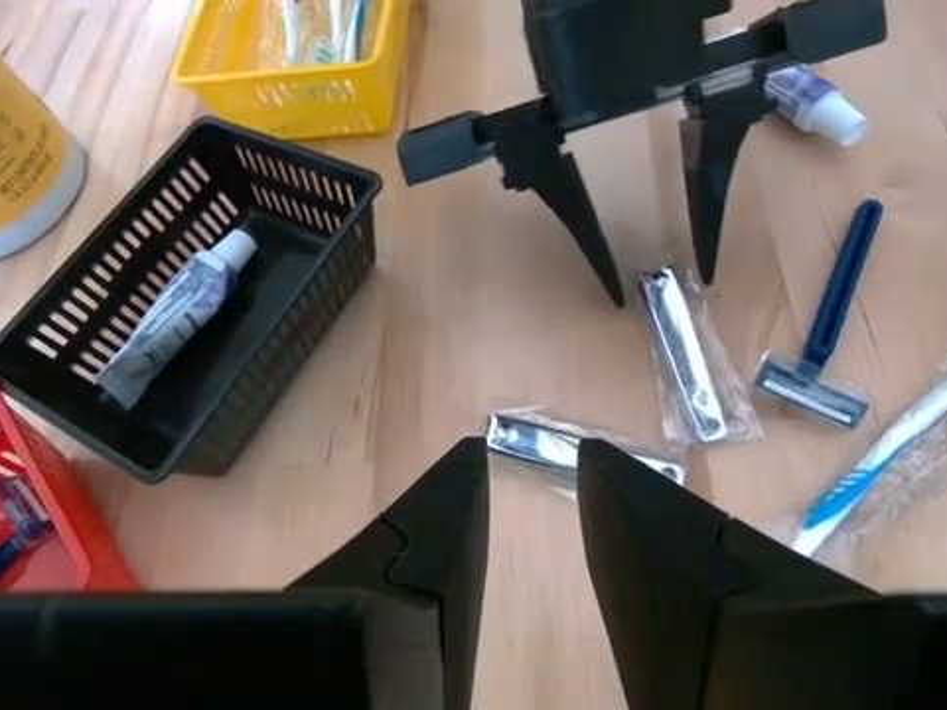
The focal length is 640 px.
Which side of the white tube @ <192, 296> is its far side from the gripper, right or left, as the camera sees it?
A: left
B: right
A
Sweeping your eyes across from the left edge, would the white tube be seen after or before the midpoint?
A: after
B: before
B
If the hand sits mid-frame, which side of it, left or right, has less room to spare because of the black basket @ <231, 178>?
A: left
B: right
A
